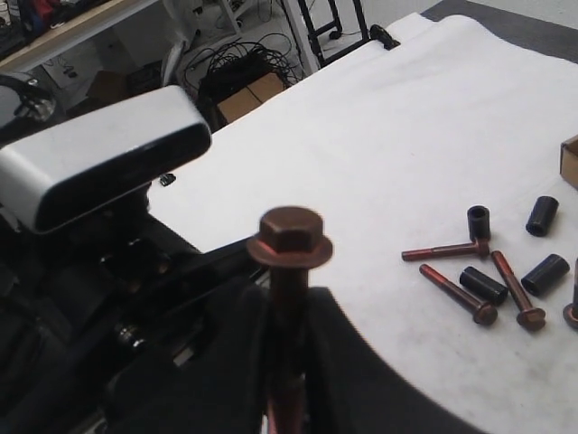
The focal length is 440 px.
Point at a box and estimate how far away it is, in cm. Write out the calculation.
Position in the image: (239, 104)
Edge pixels: (223, 114), (279, 79)
Apparent span = sqrt((279 - 223)^2 + (114 - 79)^2) = 66 px
Physical span ≈ 29.0 cm
Depth = focal length * physical span / apparent span = 440 * 29.0 / 66 = 193.3 cm
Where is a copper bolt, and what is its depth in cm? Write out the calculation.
Position in the image: (484, 312)
Edge pixels: (423, 265), (493, 321)
Apparent span = sqrt((493 - 423)^2 + (321 - 265)^2) = 90 px
Physical span ≈ 7.3 cm
Depth = focal length * physical span / apparent span = 440 * 7.3 / 90 = 35.7 cm
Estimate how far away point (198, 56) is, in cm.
289.9
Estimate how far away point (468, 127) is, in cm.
50.8
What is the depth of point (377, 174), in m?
0.505
